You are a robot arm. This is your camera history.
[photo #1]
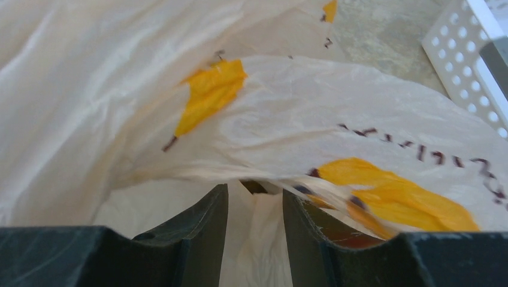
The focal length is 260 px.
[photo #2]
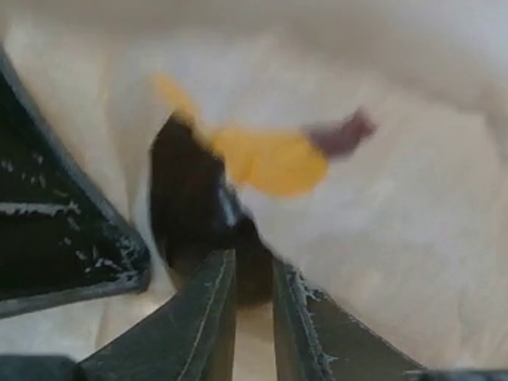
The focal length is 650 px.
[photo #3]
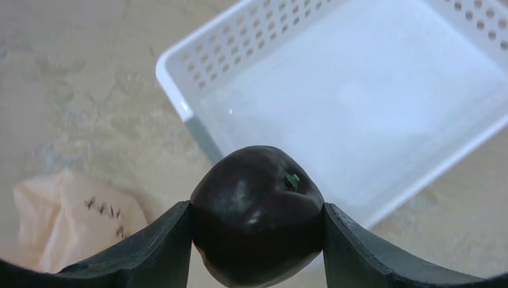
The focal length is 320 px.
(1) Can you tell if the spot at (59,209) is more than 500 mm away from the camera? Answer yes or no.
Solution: No.
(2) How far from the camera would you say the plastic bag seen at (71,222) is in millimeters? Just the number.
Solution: 249
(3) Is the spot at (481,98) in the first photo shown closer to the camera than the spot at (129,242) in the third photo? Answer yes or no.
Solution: No.
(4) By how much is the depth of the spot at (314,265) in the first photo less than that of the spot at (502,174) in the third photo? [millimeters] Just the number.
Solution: 215
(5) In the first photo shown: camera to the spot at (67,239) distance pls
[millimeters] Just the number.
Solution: 32
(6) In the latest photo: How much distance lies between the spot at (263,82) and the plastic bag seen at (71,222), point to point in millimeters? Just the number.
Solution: 219
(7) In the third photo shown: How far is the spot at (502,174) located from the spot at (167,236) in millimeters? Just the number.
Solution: 316
